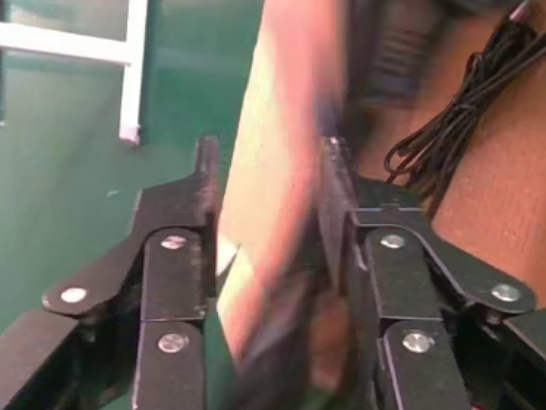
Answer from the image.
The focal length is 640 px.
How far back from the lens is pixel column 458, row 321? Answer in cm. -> About 11 centimetres.
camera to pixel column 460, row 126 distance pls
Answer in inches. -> About 13 inches.
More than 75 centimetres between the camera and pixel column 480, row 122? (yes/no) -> No.
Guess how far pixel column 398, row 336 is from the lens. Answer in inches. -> About 4 inches.
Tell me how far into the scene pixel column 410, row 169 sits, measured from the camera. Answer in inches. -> About 14 inches.
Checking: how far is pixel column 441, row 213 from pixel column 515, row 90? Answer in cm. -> About 8 centimetres.
